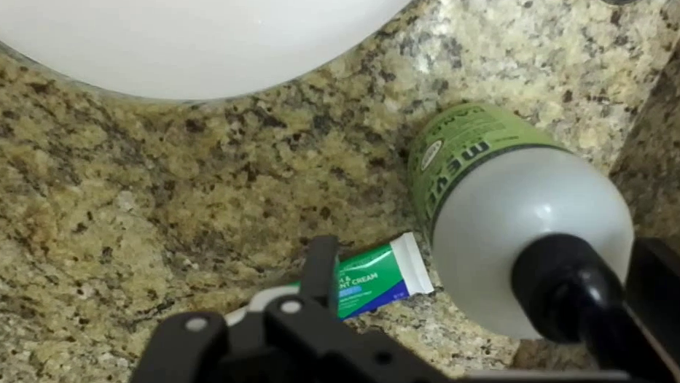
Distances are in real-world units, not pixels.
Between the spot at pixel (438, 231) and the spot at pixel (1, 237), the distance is 24.3cm.
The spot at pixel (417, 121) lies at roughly 27.4cm from the camera.
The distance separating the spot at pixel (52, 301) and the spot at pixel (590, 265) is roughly 28.7cm.
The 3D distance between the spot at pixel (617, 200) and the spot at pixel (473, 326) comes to 17.0cm.
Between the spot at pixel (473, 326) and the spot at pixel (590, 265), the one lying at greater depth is the spot at pixel (473, 326).
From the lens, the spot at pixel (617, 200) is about 16.3cm away.
